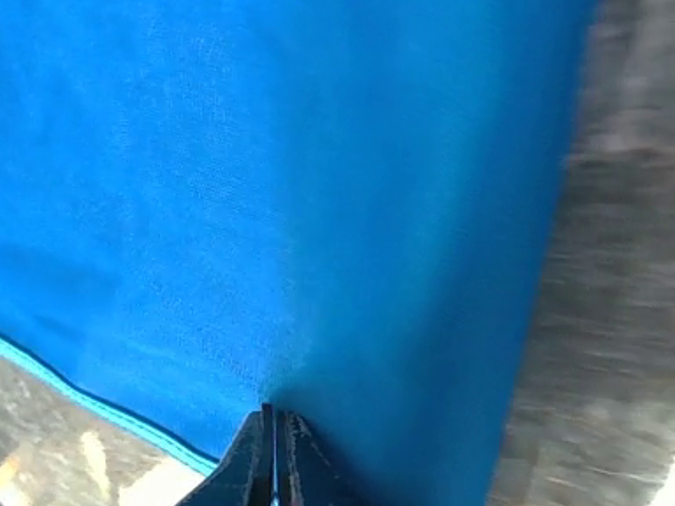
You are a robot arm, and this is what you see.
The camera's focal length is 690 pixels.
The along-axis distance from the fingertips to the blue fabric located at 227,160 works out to 1.7 cm.
